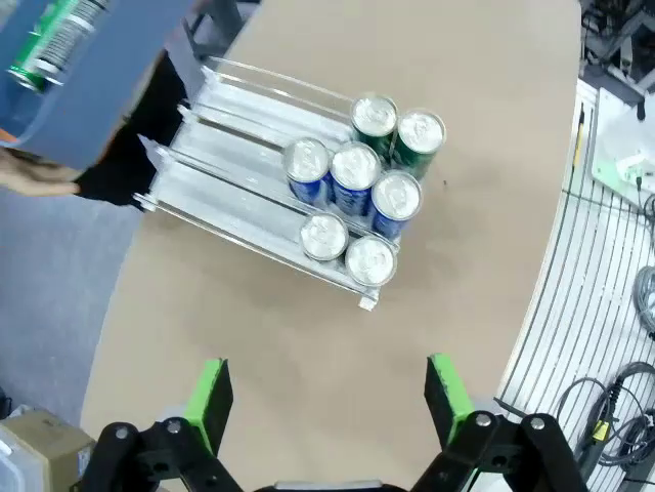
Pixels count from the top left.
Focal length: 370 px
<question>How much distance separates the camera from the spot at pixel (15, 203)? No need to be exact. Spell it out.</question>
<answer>One hundred fifty-two centimetres.</answer>
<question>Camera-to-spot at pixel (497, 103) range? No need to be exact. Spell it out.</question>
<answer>Fifty-three centimetres.</answer>
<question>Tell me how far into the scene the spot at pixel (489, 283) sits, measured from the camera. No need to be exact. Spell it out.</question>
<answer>Fifty centimetres.</answer>
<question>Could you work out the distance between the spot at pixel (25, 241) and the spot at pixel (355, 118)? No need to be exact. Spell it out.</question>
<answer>One hundred ninety-nine centimetres.</answer>
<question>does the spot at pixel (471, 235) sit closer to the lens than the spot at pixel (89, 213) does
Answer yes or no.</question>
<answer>Yes.</answer>
